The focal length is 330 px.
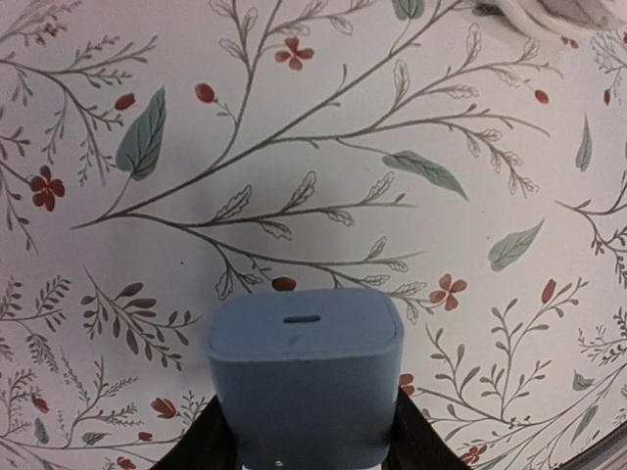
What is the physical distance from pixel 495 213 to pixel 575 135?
2.30 inches

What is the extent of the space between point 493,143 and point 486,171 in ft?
0.038

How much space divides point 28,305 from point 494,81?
0.718 ft

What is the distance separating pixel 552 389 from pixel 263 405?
16.5 cm

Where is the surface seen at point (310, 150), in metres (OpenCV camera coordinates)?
(0.000, -0.026, 0.108)

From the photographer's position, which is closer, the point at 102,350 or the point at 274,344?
the point at 274,344

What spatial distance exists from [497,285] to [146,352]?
0.474 feet

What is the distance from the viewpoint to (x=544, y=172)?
114 mm

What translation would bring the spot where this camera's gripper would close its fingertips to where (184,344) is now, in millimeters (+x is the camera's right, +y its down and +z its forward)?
(-49, -9, 25)

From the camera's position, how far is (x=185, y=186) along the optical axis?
108 millimetres

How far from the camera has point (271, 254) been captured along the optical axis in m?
0.113

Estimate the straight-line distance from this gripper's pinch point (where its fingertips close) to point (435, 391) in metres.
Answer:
0.066

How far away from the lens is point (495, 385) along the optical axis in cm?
12.9

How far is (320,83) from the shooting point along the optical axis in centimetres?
10.5

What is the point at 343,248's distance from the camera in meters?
0.114

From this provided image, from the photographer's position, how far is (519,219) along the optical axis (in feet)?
0.381

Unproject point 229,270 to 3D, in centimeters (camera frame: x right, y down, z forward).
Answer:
(-2.8, 1.4, 11.3)

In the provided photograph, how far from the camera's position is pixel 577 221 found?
0.118m

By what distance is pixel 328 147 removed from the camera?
0.108 meters

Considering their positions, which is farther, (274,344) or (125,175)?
(125,175)

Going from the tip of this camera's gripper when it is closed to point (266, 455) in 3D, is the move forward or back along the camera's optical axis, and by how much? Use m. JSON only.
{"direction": "back", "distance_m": 0.024}

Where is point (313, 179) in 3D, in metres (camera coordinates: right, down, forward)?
(0.001, -0.017, 0.110)

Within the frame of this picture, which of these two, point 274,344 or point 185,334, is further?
point 185,334

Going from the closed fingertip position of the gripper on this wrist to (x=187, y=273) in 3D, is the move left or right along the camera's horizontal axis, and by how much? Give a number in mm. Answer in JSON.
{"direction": "left", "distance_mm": 44}

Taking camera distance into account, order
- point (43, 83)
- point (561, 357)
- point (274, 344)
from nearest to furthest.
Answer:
point (274, 344)
point (43, 83)
point (561, 357)

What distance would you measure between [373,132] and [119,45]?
10.0cm

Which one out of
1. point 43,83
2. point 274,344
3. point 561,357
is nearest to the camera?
point 274,344
